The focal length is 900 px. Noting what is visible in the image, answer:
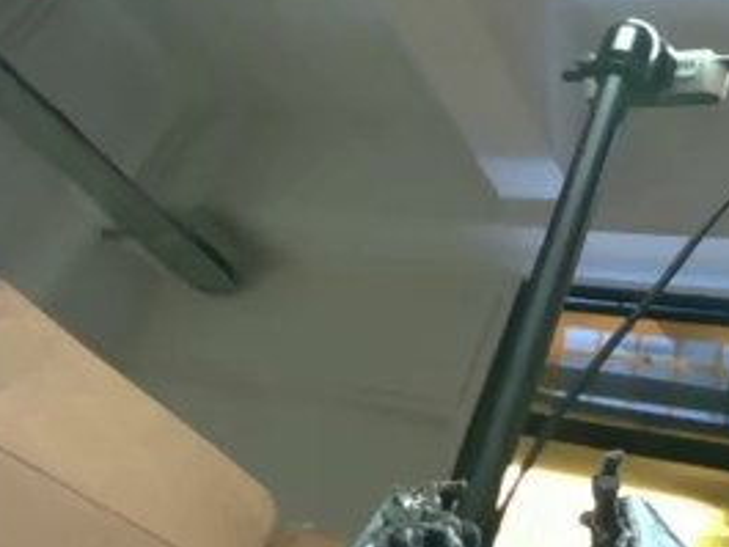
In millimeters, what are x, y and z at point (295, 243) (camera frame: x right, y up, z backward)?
(-302, 148, -4353)

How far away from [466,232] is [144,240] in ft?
5.009

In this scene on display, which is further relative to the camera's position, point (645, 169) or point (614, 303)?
point (614, 303)

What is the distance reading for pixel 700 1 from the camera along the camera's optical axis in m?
2.548

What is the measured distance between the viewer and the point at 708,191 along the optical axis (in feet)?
9.454

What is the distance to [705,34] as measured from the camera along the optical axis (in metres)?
2.646

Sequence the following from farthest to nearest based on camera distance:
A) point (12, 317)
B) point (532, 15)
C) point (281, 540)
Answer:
point (532, 15)
point (281, 540)
point (12, 317)

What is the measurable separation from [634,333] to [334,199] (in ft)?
4.727

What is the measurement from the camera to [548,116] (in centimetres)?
298.3

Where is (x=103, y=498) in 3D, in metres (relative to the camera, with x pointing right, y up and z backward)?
(-0.323, -0.285, -1.245)

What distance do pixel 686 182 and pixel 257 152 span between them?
220.7 centimetres

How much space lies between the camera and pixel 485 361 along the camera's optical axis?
3590 mm

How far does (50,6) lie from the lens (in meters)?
3.667

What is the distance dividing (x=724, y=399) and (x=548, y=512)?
785 mm

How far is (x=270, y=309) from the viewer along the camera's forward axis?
431.6 centimetres

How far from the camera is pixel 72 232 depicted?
4.646m

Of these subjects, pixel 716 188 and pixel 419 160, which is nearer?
pixel 716 188

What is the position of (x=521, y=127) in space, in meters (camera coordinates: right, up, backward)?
(0.539, 0.499, -3.003)

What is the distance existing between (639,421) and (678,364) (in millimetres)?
274

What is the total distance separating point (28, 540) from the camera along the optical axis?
3.815 ft

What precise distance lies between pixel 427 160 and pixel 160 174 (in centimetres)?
138.2

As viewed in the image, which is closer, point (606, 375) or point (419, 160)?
point (606, 375)

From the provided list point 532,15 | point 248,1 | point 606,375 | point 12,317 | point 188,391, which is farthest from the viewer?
point 188,391
